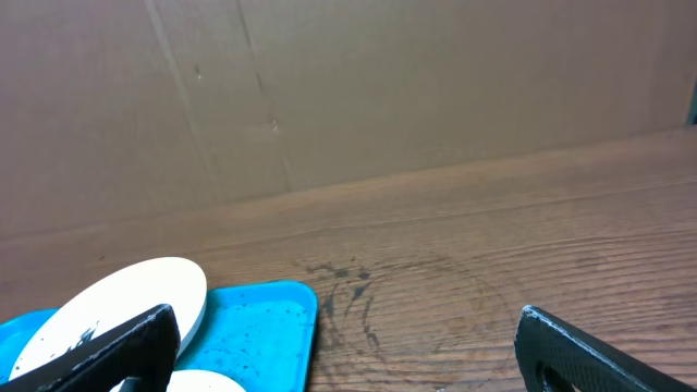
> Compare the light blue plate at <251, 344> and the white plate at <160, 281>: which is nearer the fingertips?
the light blue plate
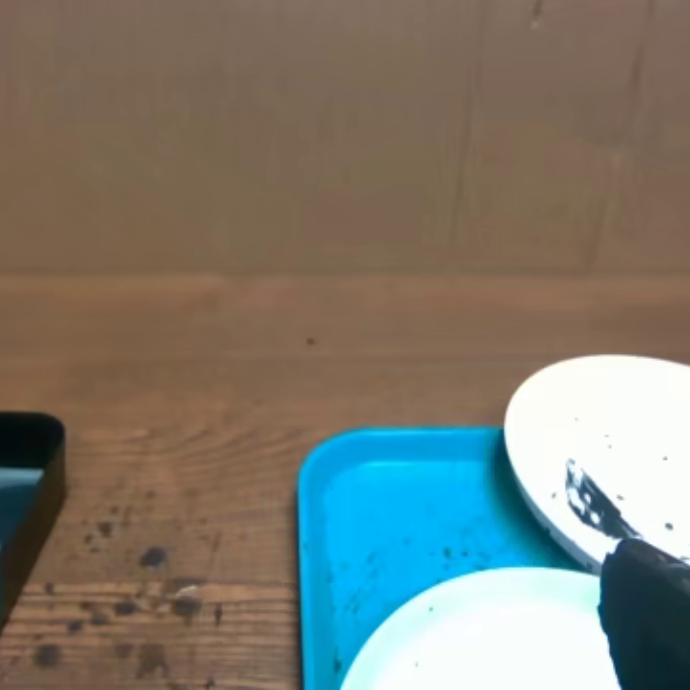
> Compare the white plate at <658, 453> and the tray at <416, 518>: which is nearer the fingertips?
the tray
